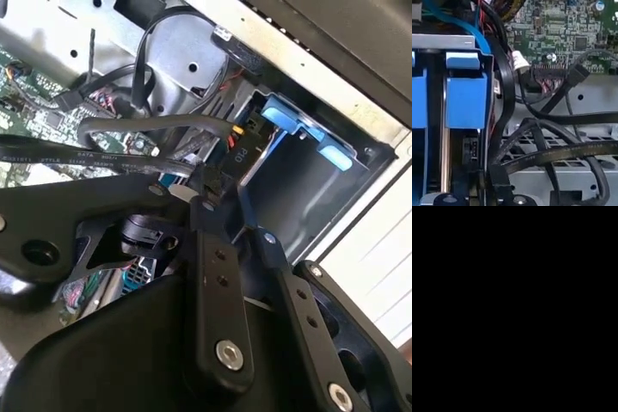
Of the point at (x=481, y=154) and the point at (x=497, y=49), which sits deeper in the scene?

The point at (x=497, y=49).

i need the depth for the point at (x=558, y=127)
Report lengths in mm. Roughly is fine.

Approximately 309mm.

Which one is closer up, the point at (x=449, y=46) or the point at (x=616, y=136)?

The point at (x=449, y=46).

Report the depth value at the point at (x=453, y=133). Report lengths in mm. Roughly is fine.

Approximately 175mm.

What depth does the camera see the point at (x=461, y=58) at in mm? Roughly is fine.

Approximately 159mm.

